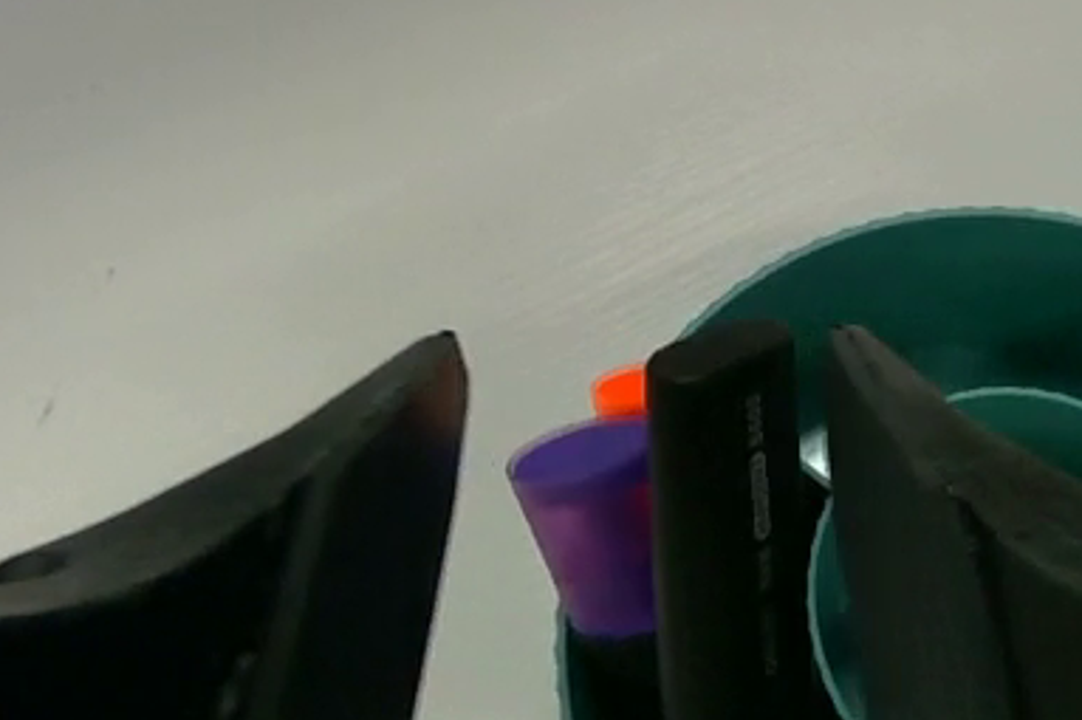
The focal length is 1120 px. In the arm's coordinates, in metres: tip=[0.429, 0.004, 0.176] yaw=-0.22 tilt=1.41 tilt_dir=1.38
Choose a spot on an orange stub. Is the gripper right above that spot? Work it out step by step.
Orange stub: pixel (622, 402)
Going straight down, the gripper lands at: (662, 397)
Error right in the image ~ -0.013 m
Error up in the image ~ 0.011 m
Image right, in the arm's axes = (cos(yaw), sin(yaw)) = (cos(-0.22), sin(-0.22)) = (0.976, -0.218)
Image up, in the arm's axes = (-sin(yaw), cos(yaw)) = (0.218, 0.976)
Move = error right * image right + error up * image up = -0.013 * (0.976, -0.218) + 0.011 * (0.218, 0.976) = (-0.010, 0.014) m
New position = tip + move = (0.429, 0.004) + (-0.010, 0.014) = (0.419, 0.018) m
Distance to move = sqrt((-0.010)**2 + 0.014**2) = 0.017 m
Lined up (within 0.02 m)? 0.017 < 0.02, so yes
